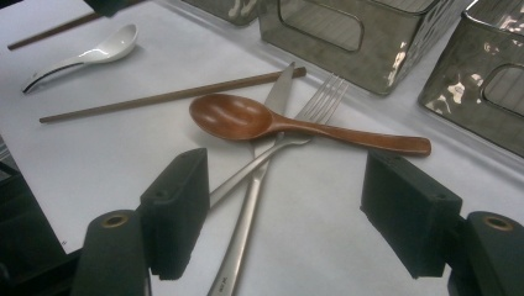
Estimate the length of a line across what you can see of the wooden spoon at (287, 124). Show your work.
Physical size ≈ 18.3 cm
Edge pixels: (191, 111), (431, 145)
Size in pixels = √((431 - 191)² + (145 - 111)²) = 242 px
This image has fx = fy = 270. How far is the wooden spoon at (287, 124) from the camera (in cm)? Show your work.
Distance = focal length · physical size / size in pixels = 270 · 18.3 / 242 = 20.4 cm
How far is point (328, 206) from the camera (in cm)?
18.3
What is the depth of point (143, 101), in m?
0.254
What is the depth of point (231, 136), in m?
0.206
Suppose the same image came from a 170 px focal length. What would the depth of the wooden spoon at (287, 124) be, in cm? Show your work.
Distance = focal length · physical size / size in pixels = 170 · 18.3 / 242 = 12.9 cm
